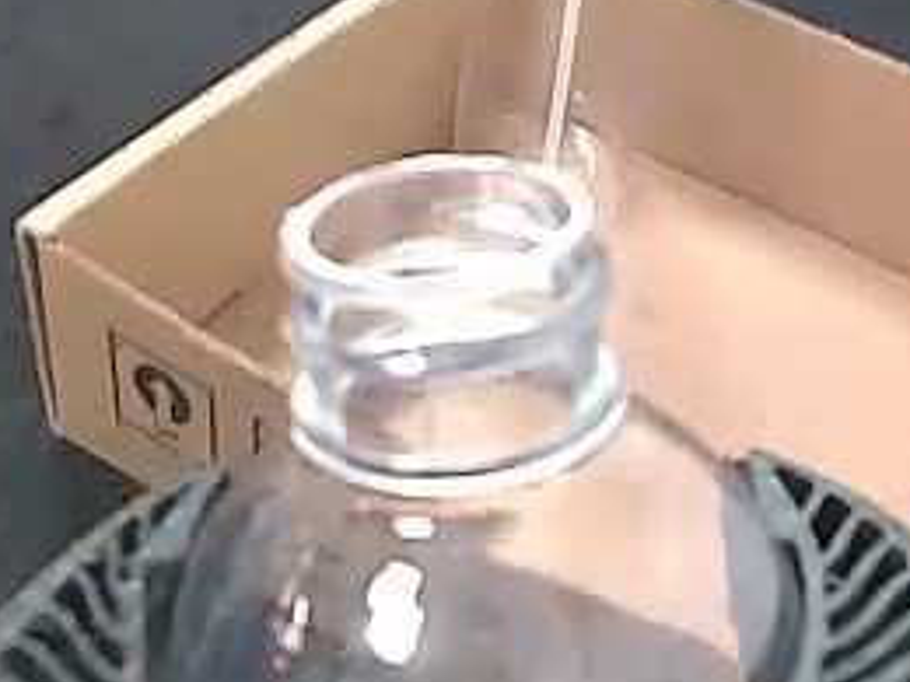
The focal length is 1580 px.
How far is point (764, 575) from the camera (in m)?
0.106
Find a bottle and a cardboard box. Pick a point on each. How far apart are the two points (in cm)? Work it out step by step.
Bottle: at (481, 624), depth ≈ 9.9 cm
Cardboard box: at (852, 250), depth ≈ 36.6 cm
Gap across the image ≈ 8.6 cm
Depth gap = 36.6 − 9.9 = 26.7 cm
Straight-line distance = √(gap across the image² + depth gap²) = √(8.6² + 26.7²) = 28.1 cm
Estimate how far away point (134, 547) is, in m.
0.111
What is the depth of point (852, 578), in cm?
10.7
